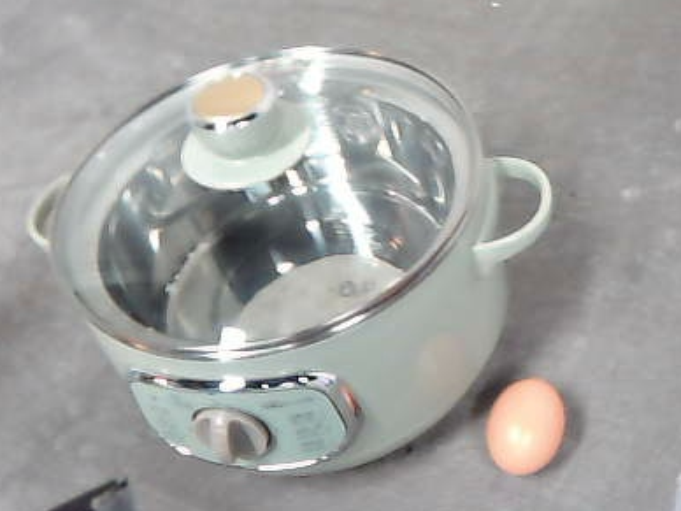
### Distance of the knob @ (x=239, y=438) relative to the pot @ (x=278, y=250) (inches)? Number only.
7.3

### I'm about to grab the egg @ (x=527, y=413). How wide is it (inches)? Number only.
1.7

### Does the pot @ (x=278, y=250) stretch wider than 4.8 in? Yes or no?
Yes

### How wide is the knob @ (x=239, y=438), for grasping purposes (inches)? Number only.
1.5

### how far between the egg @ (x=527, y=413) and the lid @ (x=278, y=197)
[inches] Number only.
8.7

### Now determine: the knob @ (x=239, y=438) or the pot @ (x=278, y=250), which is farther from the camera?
pot

